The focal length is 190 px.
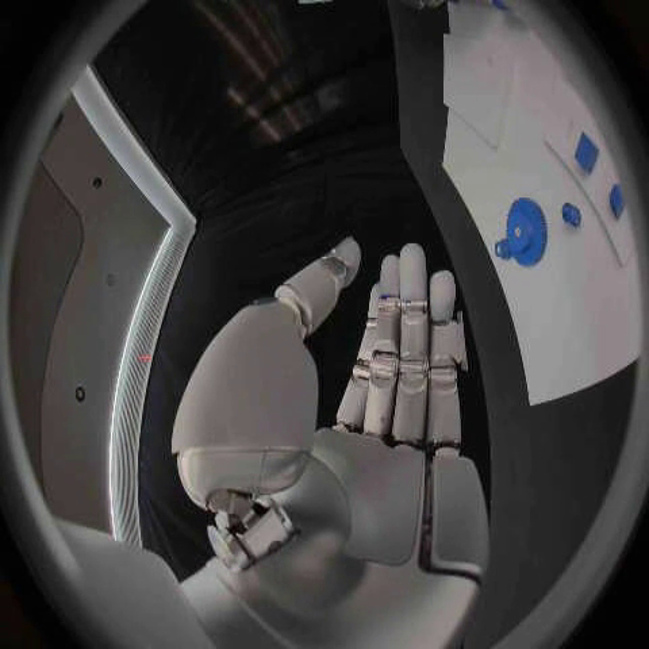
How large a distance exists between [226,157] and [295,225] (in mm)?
773

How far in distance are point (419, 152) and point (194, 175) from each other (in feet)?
5.264

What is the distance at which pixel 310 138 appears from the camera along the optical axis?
1.003m

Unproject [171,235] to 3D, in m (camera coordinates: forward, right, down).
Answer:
(1.129, -1.308, -0.592)

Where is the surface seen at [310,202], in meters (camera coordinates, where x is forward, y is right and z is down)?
(1.007, -0.106, -0.589)

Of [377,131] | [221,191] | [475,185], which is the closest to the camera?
[475,185]

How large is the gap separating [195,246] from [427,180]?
1693mm

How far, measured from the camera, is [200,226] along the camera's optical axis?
137.0 centimetres

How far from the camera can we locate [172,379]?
3.094ft

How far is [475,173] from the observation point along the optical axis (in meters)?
0.195

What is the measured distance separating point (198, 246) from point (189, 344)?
0.727 meters

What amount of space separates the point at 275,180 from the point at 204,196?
65.7 centimetres

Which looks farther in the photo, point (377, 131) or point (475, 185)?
point (377, 131)

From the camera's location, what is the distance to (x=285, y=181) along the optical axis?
114.2 cm

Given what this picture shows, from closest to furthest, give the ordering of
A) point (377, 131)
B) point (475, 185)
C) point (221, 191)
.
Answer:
point (475, 185) < point (377, 131) < point (221, 191)

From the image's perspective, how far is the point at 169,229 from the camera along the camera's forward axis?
1105 mm

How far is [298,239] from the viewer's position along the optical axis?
0.948 m

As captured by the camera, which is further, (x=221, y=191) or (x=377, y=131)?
(x=221, y=191)

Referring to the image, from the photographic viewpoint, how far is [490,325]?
0.237 m

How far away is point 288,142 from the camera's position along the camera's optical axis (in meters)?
1.015

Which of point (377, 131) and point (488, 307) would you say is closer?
point (488, 307)

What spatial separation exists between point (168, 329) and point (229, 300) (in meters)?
0.688

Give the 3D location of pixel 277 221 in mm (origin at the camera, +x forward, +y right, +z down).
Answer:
(1043, -309, -513)
